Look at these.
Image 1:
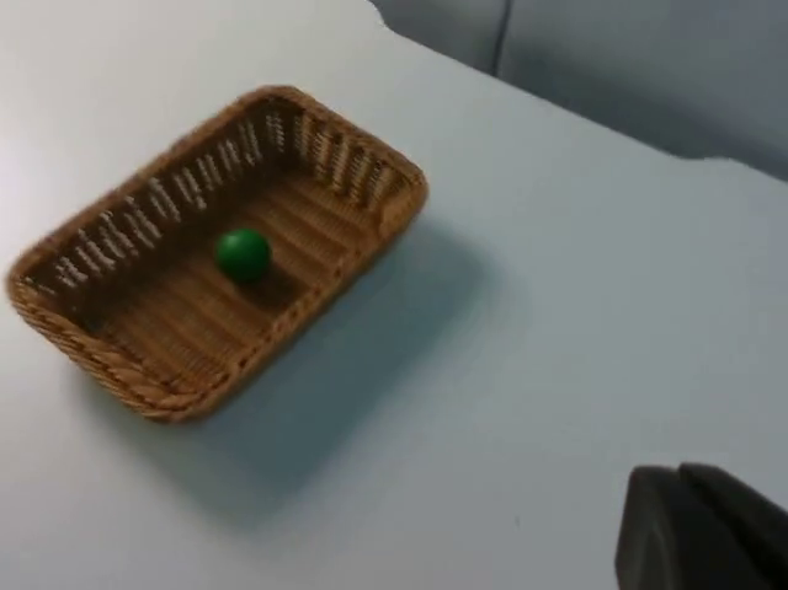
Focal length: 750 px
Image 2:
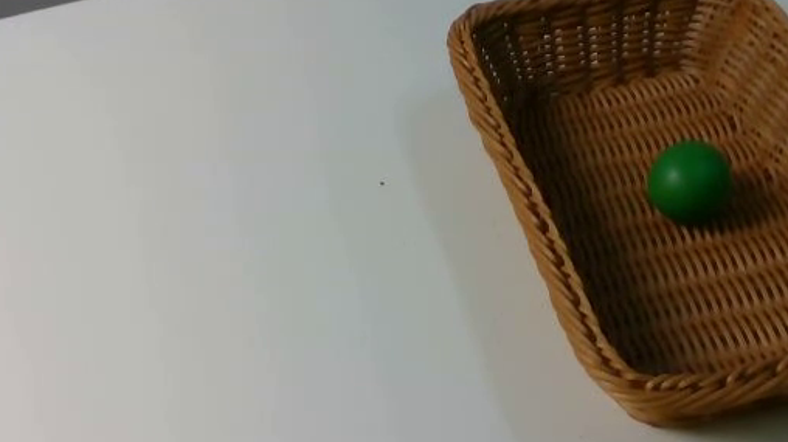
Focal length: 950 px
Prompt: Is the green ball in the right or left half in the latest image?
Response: right

